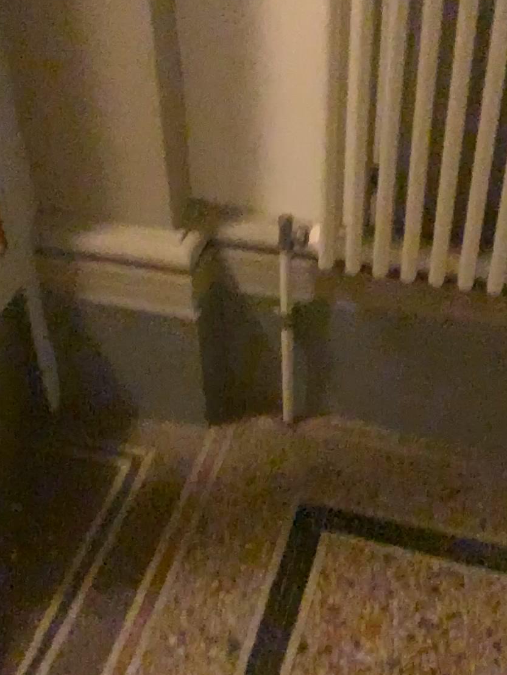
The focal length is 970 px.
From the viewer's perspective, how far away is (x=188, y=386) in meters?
1.88

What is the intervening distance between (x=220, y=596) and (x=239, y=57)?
89 centimetres

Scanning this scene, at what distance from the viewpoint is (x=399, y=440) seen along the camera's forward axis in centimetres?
187

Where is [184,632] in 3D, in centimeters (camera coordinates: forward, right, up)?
(156, -11, -47)

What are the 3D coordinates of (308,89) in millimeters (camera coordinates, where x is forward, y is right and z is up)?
(1578, 89, 406)

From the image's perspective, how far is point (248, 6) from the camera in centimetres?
151

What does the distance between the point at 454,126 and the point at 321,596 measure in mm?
785

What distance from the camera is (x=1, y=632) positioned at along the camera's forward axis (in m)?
1.56

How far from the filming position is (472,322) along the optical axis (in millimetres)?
1715

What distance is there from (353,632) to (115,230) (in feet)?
2.59

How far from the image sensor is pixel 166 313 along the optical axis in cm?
178

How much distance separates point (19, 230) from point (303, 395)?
639 millimetres

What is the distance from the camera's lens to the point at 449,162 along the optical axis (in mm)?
1535

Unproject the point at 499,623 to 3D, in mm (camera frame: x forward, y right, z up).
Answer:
(1562, 392, -455)

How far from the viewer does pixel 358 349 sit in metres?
1.84

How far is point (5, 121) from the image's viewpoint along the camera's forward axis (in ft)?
5.13

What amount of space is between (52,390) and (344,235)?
0.72 metres
